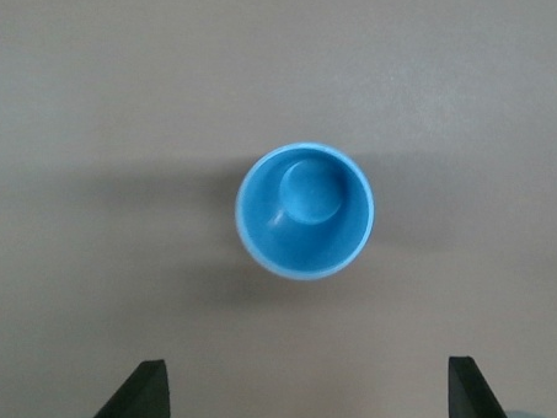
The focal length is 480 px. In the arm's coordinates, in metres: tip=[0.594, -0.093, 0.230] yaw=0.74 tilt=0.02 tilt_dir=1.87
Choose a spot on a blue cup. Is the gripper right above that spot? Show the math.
Blue cup: pixel (305, 209)
Going straight down, the gripper lands at: (319, 267)
Gap right in the picture: about -0.013 m
Gap up in the picture: about 0.024 m
Picture right, in the arm's axes = (cos(yaw), sin(yaw)) = (cos(0.74), sin(0.74)) = (0.738, 0.674)
Picture up, in the arm's axes = (-sin(yaw), cos(yaw)) = (-0.674, 0.738)
Move = gap right * picture right + gap up * picture up = -0.013 * (0.738, 0.674) + 0.024 * (-0.674, 0.738) = (-0.026, 0.009) m
Target = tip + move = (0.594, -0.093) + (-0.026, 0.009) = (0.568, -0.084) m
Distance to move = sqrt((-0.026)^2 + 0.009^2) = 0.028 m
Lined up (within 0.02 m)? 0.028 >= 0.02, so no
